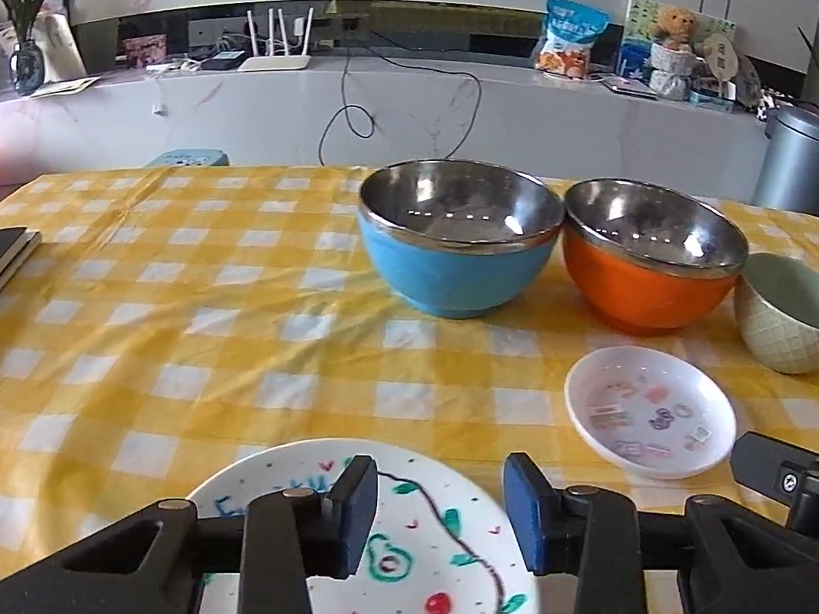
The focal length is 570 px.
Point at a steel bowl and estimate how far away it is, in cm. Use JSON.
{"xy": [461, 216], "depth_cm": 37.3}
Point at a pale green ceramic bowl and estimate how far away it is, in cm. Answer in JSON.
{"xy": [787, 344], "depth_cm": 30.3}
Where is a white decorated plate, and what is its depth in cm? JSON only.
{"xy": [440, 561], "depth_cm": 20.5}
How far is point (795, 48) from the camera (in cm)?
152.6
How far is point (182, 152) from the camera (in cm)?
128.9
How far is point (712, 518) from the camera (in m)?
0.089
